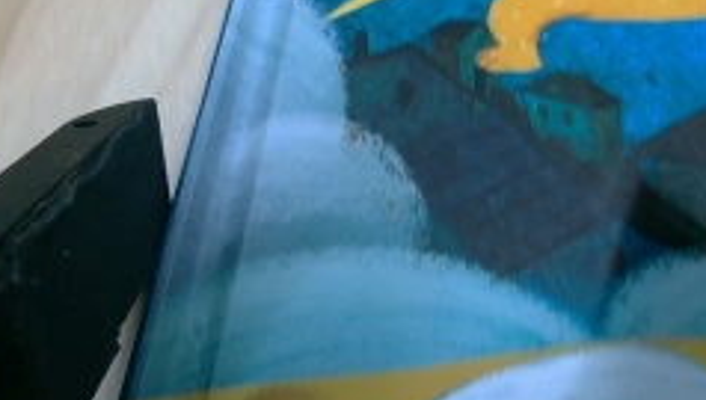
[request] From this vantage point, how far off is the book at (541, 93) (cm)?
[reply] 10.0cm.
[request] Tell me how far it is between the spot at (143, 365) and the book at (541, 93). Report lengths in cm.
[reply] 7.1cm.
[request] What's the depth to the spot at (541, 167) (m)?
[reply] 0.095m.
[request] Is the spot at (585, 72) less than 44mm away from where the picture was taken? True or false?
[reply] False.
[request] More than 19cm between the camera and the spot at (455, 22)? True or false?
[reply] False.
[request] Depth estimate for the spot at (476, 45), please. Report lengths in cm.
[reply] 10.6cm.
